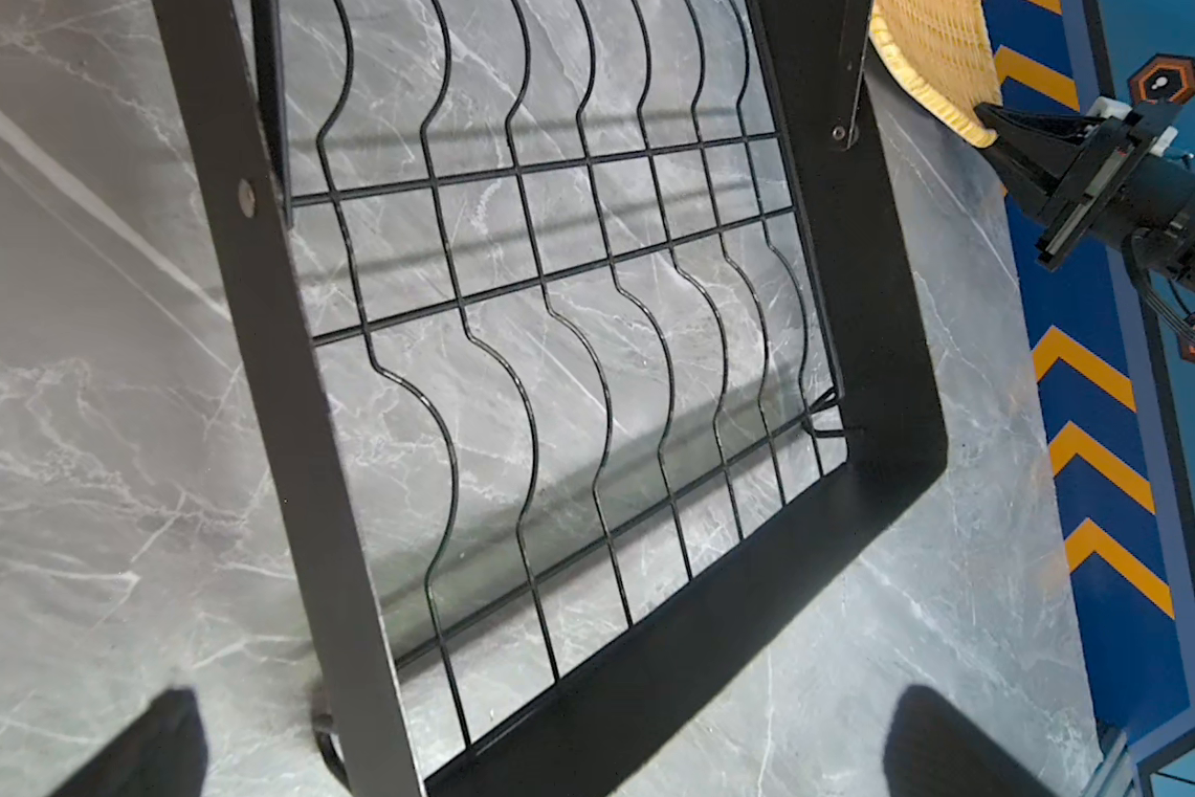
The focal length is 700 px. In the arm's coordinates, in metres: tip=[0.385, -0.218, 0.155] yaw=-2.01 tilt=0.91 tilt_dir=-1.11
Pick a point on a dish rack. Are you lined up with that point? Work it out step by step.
Dish rack: at (552, 215)
Going straight down, the gripper lands at: (341, 636)
Offset right in the image ~ 0.100 m
Offset up in the image ~ 0.126 m
Image right, in the arm's axes = (cos(yaw), sin(yaw)) = (cos(-2.01), sin(-2.01)) = (-0.425, -0.905)
Image up, in the arm's axes = (-sin(yaw), cos(yaw)) = (0.905, -0.425)
Move = offset right * image right + offset up * image up = 0.100 * (-0.425, -0.905) + 0.126 * (0.905, -0.425) = (0.072, -0.144) m
Target = tip + move = (0.385, -0.218) + (0.072, -0.144) = (0.457, -0.362) m
Distance to move = sqrt(0.072**2 + (-0.144)**2) = 0.161 m
Lined up (within 0.02 m)? 0.161 >= 0.02, so no
